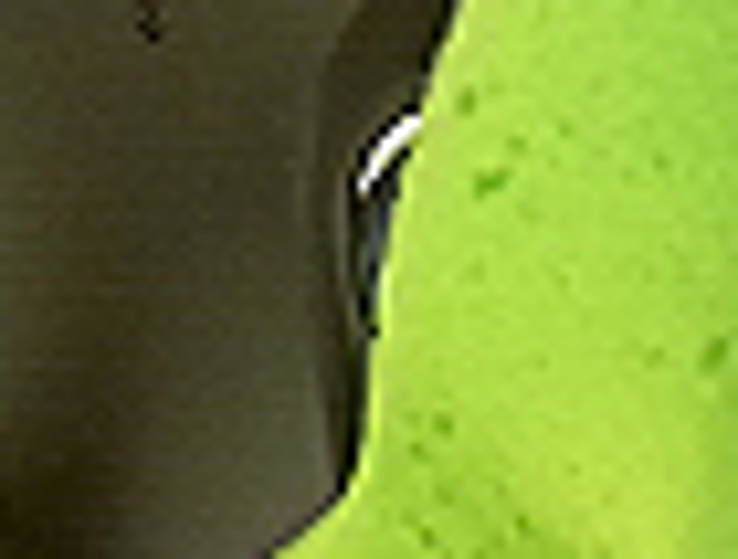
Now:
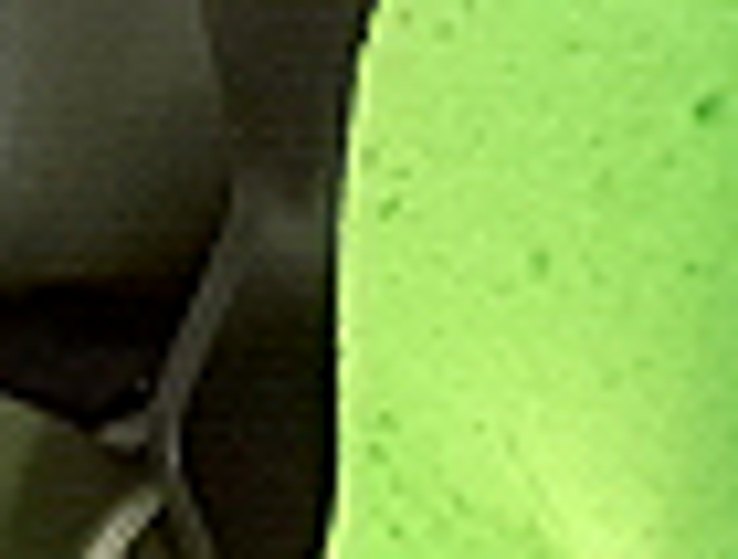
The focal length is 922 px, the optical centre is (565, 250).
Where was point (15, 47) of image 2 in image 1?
out of view
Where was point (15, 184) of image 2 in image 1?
out of view
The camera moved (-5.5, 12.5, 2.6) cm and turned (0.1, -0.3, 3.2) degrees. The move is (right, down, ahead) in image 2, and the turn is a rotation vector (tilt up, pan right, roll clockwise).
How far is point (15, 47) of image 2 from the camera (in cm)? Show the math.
In image 1: out of view, so can't triangulate
Depth by eye ≈ 30.6 cm
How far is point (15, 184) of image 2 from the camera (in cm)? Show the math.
In image 1: out of view, so can't triangulate
Depth by eye ≈ 32.4 cm
